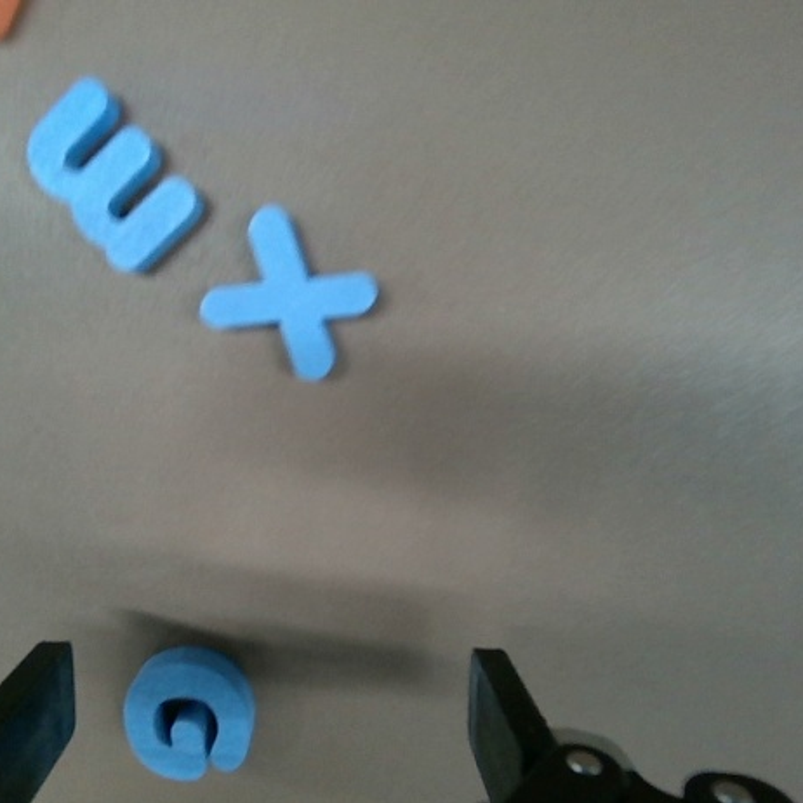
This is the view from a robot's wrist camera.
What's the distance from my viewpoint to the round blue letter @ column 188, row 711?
6.5 inches.

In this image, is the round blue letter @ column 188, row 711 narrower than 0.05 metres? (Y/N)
Y.

